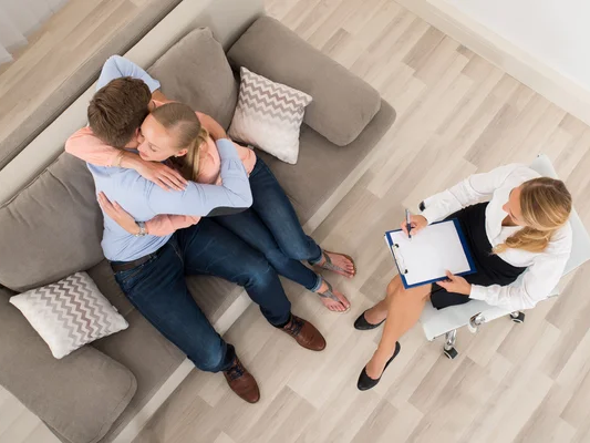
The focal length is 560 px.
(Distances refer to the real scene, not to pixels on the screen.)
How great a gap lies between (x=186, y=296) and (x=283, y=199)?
52cm

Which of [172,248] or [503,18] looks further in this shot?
[503,18]

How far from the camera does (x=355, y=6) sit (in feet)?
10.2

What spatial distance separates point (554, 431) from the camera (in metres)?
2.40

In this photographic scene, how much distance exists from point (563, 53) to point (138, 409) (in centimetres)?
250

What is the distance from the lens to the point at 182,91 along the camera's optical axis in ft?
6.89

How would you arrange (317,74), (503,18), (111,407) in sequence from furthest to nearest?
(503,18) > (317,74) > (111,407)

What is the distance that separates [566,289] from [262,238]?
1459mm

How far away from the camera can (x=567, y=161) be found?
2.82m

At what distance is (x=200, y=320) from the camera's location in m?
2.11

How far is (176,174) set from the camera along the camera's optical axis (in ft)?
5.80

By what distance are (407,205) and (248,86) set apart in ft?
3.30

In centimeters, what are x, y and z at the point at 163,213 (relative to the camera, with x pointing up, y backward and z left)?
(3, -184, 43)

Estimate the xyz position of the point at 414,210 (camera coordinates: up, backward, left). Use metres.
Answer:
(0.05, -2.73, -0.58)

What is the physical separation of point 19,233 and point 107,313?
413mm

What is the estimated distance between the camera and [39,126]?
203 cm

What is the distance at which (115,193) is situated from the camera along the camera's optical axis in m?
1.81

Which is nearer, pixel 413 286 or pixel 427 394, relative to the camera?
pixel 413 286

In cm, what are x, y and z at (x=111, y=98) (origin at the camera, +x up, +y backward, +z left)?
(35, -158, 52)

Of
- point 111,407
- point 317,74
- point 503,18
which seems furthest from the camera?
point 503,18

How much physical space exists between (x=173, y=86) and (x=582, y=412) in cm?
218

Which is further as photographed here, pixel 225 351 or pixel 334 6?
pixel 334 6

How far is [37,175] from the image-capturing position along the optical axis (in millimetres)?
2007
